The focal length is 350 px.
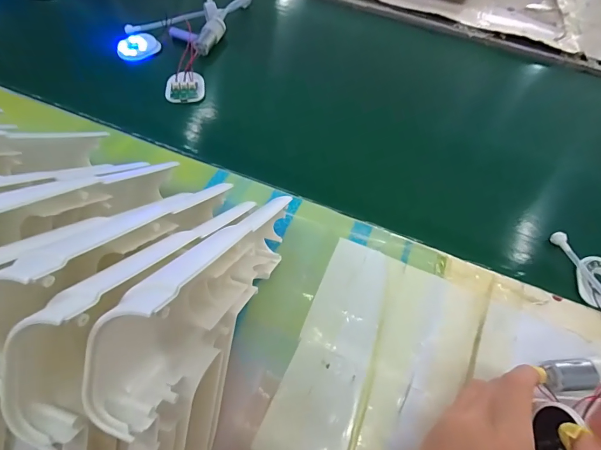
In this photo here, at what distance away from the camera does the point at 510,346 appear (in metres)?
0.302

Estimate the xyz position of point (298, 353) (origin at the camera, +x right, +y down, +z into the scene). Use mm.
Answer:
(-2, 108, 295)

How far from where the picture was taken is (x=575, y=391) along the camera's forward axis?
0.899 feet

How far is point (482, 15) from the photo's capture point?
24.23 inches

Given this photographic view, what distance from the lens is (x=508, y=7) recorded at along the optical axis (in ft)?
2.126

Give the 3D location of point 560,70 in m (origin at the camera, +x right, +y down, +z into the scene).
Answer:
(0.416, -0.247, 0.566)

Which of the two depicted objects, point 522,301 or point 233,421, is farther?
point 522,301

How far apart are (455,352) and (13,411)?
0.971 feet

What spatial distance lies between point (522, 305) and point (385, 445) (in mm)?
180

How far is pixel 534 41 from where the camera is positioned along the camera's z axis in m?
0.556

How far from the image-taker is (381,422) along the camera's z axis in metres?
0.274

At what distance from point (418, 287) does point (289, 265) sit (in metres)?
0.121

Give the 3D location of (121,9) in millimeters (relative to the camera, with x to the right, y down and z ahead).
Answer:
(-427, -513, 843)

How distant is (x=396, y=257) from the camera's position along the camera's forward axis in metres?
0.345

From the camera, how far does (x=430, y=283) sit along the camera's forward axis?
33.0cm

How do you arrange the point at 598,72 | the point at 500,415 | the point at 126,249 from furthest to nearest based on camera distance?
the point at 598,72 → the point at 500,415 → the point at 126,249

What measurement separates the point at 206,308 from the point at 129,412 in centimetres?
6.7

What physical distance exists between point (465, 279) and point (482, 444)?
0.521ft

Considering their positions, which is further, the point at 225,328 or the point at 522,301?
the point at 522,301

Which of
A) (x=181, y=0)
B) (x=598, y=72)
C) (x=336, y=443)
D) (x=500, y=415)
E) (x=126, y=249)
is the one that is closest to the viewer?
(x=126, y=249)

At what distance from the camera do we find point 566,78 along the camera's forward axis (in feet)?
1.871

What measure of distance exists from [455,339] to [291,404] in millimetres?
150

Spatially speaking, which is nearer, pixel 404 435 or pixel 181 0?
pixel 404 435
